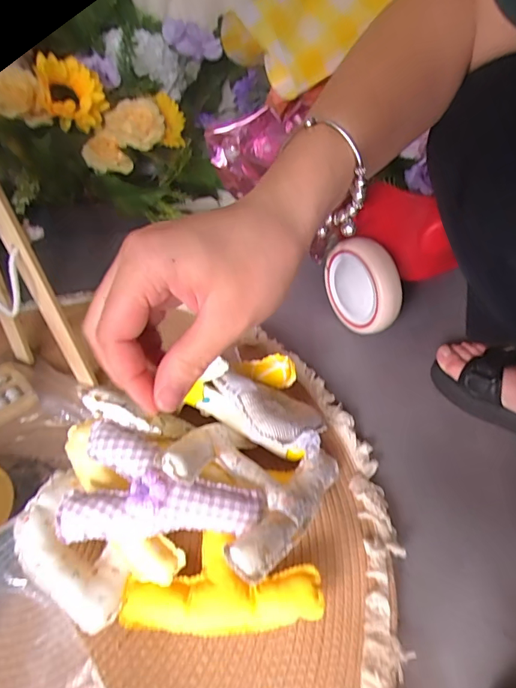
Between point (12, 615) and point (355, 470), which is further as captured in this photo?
point (355, 470)

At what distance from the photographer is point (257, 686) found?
0.401 meters

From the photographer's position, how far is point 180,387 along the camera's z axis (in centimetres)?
22.4

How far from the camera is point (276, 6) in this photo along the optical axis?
499mm

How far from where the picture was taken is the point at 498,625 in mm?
446

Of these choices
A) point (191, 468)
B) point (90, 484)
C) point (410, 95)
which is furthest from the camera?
point (90, 484)

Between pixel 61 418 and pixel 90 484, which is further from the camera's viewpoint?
pixel 61 418

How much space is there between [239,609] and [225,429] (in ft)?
0.591

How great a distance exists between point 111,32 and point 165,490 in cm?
68.9

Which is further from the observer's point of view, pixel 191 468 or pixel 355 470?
pixel 355 470

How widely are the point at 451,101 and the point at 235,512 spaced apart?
15.38 inches

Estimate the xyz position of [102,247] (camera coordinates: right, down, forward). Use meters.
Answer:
(-0.305, -0.189, 0.868)

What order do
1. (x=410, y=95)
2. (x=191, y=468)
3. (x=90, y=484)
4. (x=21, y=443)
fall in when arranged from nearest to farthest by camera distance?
(x=410, y=95) → (x=191, y=468) → (x=90, y=484) → (x=21, y=443)

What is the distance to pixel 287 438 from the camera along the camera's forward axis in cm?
46.2

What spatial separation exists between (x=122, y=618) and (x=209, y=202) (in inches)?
30.26

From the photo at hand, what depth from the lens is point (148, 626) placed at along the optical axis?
0.418 meters

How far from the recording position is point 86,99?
606mm

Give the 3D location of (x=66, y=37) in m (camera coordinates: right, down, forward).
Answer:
(-0.278, -0.446, 0.641)

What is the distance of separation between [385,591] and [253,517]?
0.506 feet

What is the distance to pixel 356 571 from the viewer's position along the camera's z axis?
0.462 metres

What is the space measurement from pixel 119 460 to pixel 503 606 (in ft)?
1.400

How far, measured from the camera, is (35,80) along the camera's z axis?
575mm

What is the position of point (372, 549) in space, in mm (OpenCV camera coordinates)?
(122, 219, 469)
